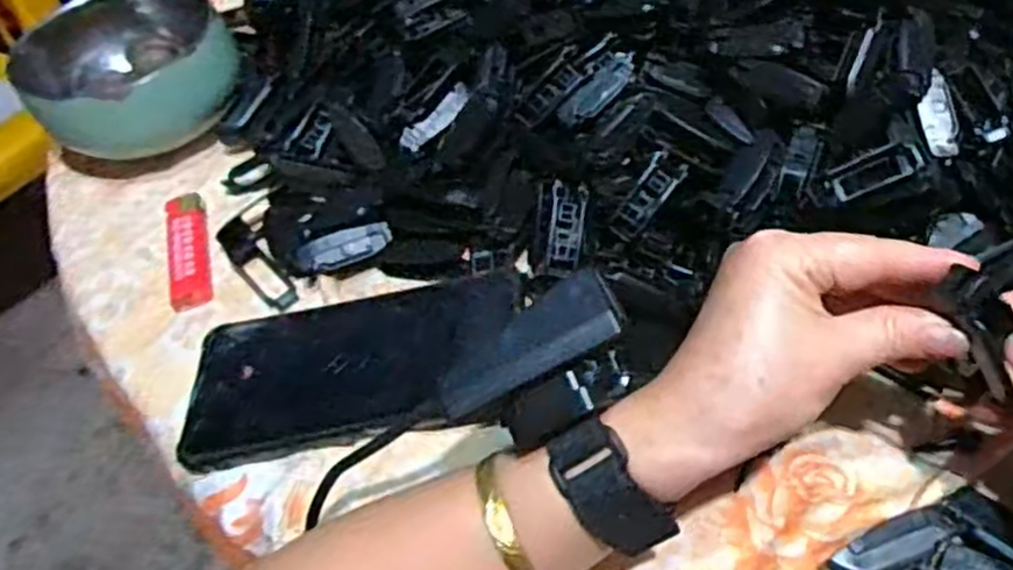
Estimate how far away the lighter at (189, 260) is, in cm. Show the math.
Edges: (185, 194), (192, 310)
Actual size across the view ≈ 6.5 cm
Size in the image = √((192 − 185)² + (310 − 194)²) = 116 px
Focal length ≈ 800 px
Depth = focal length × actual size / size in the image = 800 × 6.5 / 116 = 44.8 cm
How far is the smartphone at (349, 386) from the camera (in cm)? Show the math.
Edges: (196, 369), (525, 301)
Actual size across the view ≈ 16.5 cm
Size in the image = √((525 − 196)² + (369 − 301)²) = 336 px
Depth = focal length × actual size / size in the image = 800 × 16.5 / 336 = 39.3 cm
